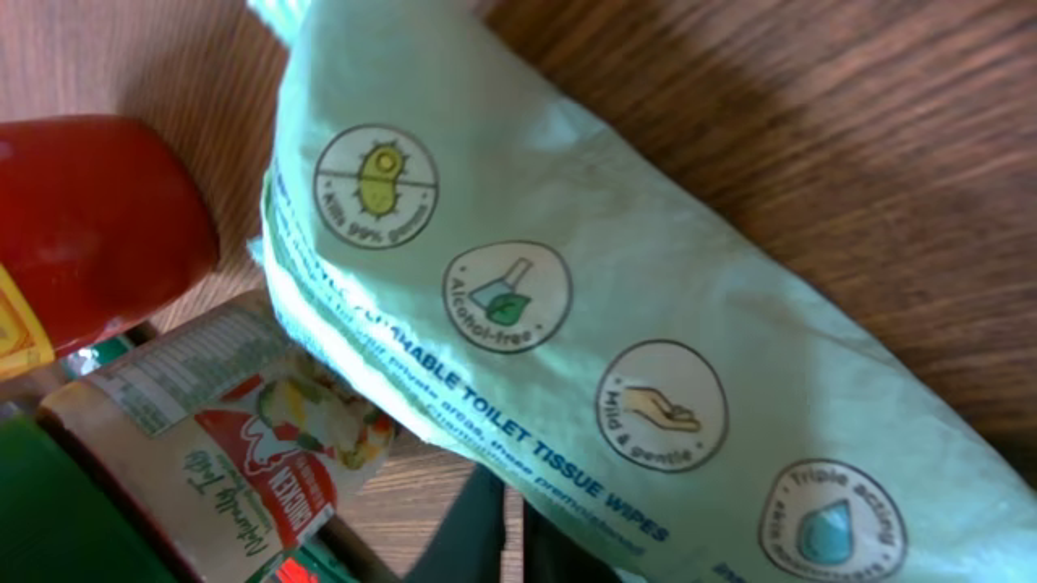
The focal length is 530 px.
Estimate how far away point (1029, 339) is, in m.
0.060
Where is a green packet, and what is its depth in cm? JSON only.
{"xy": [524, 292], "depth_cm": 6.0}
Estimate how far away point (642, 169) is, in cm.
6.6
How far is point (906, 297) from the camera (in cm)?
6.5
